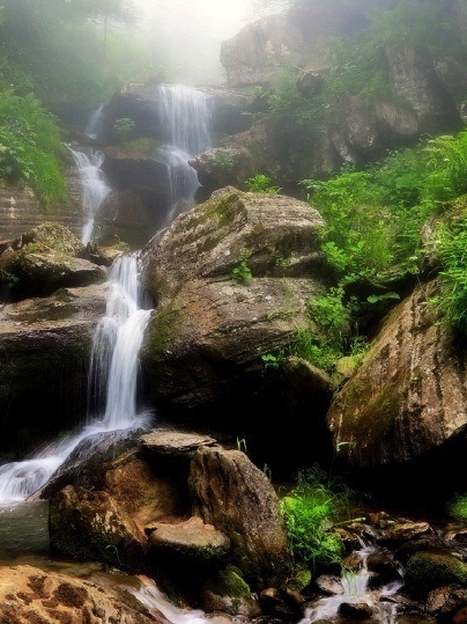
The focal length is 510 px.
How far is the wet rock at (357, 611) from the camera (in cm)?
424.2
